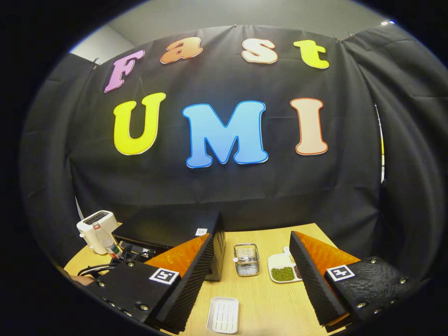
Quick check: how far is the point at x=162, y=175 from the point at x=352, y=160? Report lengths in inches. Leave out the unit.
34.9
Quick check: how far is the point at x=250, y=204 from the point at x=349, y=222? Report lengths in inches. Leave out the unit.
21.2
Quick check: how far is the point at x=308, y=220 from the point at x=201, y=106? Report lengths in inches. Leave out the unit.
30.1
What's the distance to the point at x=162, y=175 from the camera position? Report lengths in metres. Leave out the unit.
0.656
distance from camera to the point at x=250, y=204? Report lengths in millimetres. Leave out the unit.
640
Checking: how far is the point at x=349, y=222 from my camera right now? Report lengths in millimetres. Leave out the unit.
553
